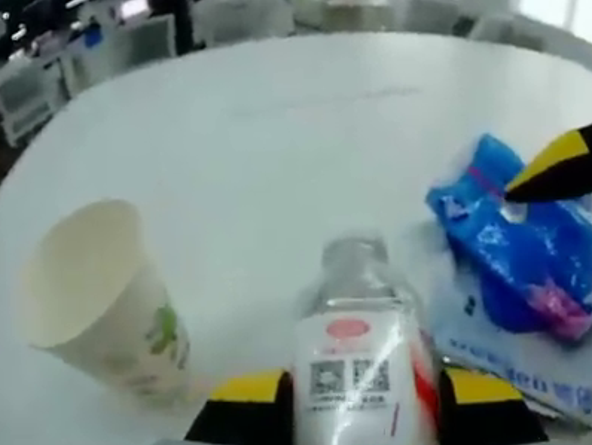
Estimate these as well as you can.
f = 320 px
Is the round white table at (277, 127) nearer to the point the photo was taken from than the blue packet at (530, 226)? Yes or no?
No
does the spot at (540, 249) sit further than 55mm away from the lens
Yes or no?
Yes
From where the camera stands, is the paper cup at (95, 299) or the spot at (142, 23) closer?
The paper cup at (95, 299)
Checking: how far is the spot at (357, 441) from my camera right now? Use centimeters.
Approximately 7.2cm
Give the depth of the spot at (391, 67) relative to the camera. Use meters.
Approximately 0.528m
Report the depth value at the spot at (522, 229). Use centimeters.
Approximately 14.9cm
